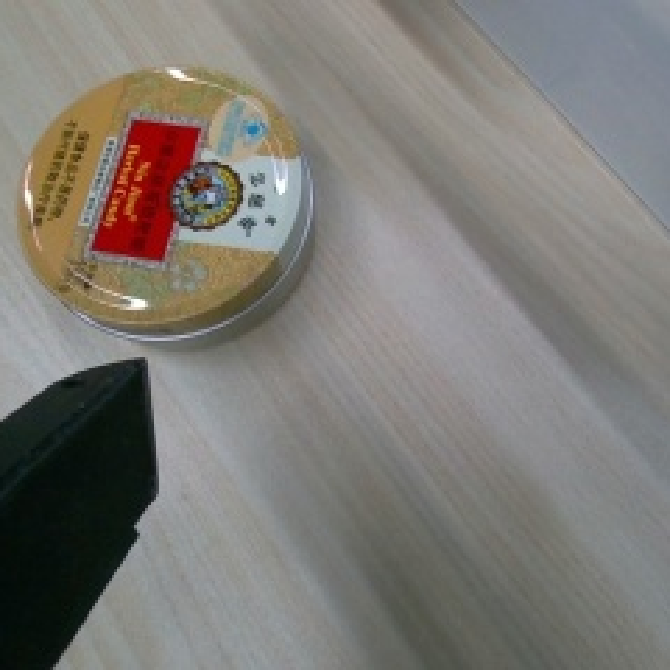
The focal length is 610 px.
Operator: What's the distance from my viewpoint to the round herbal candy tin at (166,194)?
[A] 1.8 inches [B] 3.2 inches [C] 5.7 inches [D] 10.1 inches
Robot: [C]
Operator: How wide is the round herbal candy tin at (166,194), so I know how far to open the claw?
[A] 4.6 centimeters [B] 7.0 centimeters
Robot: [B]
